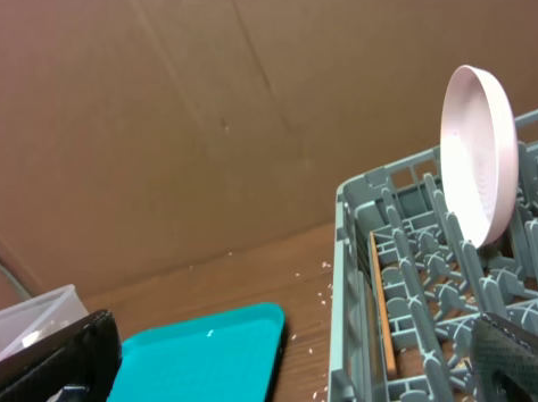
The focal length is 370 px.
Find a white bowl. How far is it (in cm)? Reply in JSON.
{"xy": [480, 156], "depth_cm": 37.3}
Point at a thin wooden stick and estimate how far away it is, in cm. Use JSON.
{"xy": [391, 369], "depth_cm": 30.4}
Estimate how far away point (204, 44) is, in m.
0.574
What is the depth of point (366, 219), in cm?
52.0
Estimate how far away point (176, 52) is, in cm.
58.7
